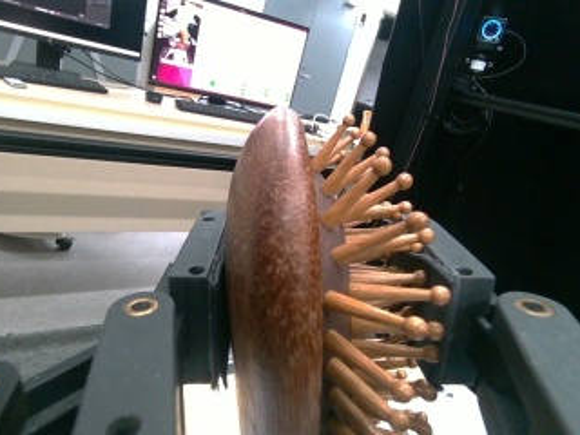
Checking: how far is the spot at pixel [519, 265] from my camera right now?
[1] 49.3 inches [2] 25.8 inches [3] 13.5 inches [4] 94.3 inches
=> 1
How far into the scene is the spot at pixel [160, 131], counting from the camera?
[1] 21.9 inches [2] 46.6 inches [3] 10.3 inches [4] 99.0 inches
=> 2
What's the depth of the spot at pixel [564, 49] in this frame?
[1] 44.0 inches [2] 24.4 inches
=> 1
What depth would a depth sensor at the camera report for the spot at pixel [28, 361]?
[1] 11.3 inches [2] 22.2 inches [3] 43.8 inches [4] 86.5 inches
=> 3
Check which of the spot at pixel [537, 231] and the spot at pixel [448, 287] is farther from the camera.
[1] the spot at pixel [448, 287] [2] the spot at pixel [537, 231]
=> 2
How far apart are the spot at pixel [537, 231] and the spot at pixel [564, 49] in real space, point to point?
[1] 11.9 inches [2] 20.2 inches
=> 2
